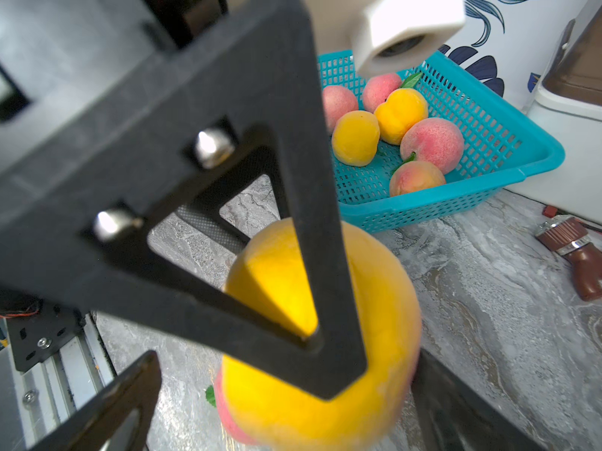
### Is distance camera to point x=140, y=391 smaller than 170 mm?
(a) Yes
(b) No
a

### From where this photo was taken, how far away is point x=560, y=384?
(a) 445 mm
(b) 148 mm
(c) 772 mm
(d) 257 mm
d

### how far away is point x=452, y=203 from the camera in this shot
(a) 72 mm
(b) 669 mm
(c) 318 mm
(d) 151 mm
c

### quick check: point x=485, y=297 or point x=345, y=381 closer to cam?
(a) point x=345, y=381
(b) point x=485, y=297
a

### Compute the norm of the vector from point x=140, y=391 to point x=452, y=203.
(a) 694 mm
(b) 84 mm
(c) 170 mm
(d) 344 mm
d

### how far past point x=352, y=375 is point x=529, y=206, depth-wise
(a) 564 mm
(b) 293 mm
b

